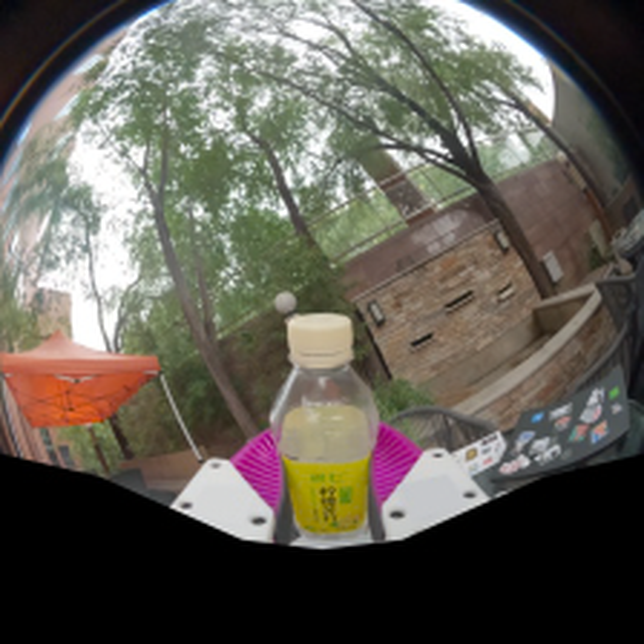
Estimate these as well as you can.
Give me the direct distance from the spot at pixel x=133, y=228 to the stone wall at x=447, y=288. Tell me briefly. -> It's about 4.93 m.
What's the 3D distance the spot at pixel x=242, y=208 to the spot at pixel x=245, y=113? Tell me briefly. -> Looks like 1.75 m.
What's the 3D distance the spot at pixel x=323, y=291 to the spot at pixel x=357, y=326? Tell me briefly. -> 0.63 m
Checking: how far is the stone wall at x=447, y=288 from my camera right now? Tell me briefly. -> It's 3.11 m away.
In the actual world, the spot at pixel x=194, y=240 is how far from the spot at pixel x=438, y=288? Tell me briefly. -> I get 3.52 m.
Depth to the spot at pixel x=242, y=208, please. Tell me briefly. -> Close to 3.21 m.
What is the distance between the camera and the spot at pixel x=133, y=228? Tell me briefly. -> Approximately 3.02 m.
what depth is the spot at pixel x=323, y=291 at
Tell me briefly. -> Maybe 3.24 m.
